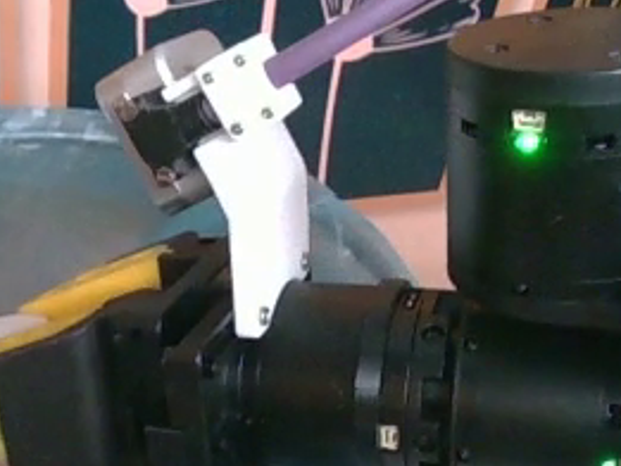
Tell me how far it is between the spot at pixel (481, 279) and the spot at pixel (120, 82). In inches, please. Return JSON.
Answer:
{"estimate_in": 4.1}
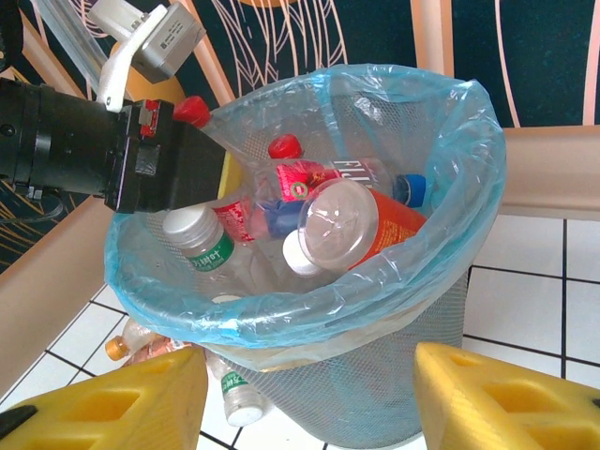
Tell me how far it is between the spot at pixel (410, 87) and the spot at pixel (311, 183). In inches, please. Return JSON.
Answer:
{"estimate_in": 4.0}
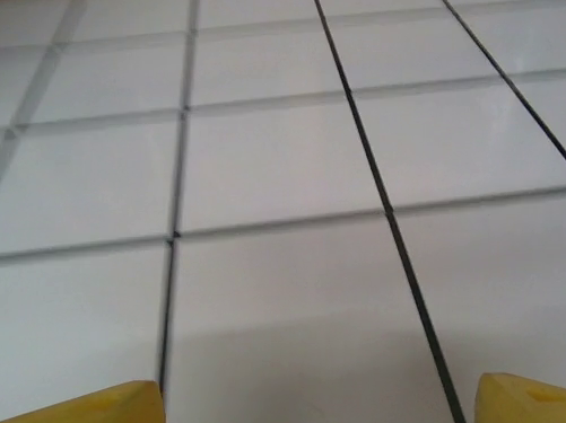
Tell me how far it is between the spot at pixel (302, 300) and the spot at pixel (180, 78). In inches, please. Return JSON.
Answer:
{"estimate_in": 7.5}
